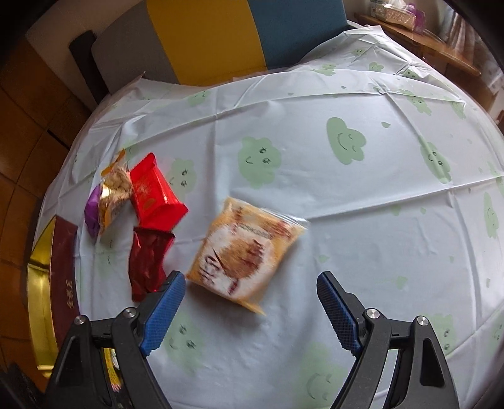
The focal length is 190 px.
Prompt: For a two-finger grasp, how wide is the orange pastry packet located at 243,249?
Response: 6.1 cm

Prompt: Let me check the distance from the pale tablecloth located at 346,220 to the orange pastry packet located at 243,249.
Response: 8.9 cm

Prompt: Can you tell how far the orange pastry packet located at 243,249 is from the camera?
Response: 13.7 cm

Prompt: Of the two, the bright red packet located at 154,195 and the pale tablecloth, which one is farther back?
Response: The bright red packet

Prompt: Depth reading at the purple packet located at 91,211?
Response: 20.1 cm

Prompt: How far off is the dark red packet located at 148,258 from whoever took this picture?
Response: 15.0 cm

